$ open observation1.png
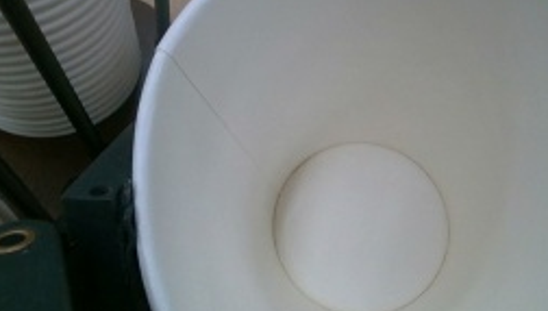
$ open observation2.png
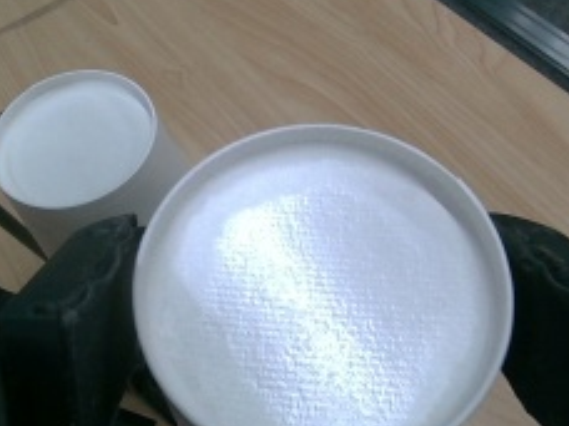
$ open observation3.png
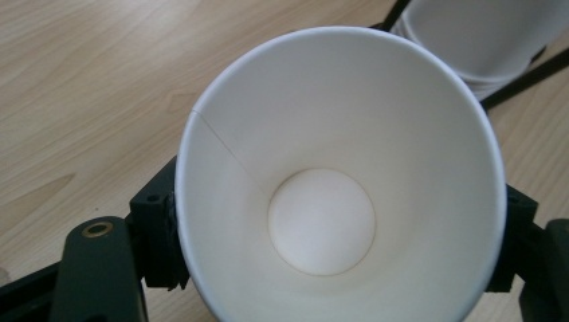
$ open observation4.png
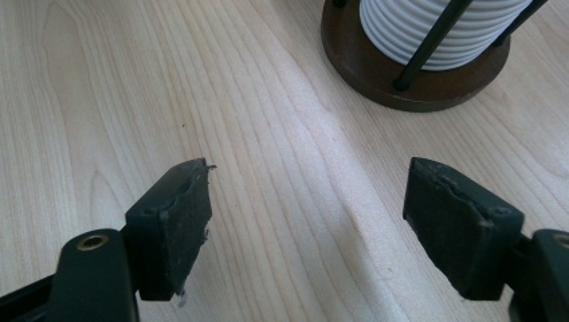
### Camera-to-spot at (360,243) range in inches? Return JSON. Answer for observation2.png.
{"result_in": 3.3}

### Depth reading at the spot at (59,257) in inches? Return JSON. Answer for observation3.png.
{"result_in": 5.8}

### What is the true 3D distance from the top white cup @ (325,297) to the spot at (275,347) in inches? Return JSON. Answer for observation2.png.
{"result_in": 0.4}

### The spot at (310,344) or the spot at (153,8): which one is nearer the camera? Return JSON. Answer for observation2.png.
{"result": "spot at (310,344)"}

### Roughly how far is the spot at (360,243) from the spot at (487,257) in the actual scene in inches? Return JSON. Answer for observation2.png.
{"result_in": 0.7}

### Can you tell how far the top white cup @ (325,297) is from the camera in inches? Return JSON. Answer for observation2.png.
{"result_in": 3.2}

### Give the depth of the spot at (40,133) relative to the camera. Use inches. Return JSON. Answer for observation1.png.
{"result_in": 8.0}

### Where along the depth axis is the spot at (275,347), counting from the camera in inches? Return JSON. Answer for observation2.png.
{"result_in": 3.0}

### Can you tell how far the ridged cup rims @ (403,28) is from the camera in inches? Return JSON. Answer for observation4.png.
{"result_in": 5.5}

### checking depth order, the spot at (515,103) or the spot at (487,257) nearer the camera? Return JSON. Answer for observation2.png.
{"result": "spot at (487,257)"}

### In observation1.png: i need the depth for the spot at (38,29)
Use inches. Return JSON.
{"result_in": 5.3}

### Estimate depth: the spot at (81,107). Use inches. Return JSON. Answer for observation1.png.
{"result_in": 6.8}

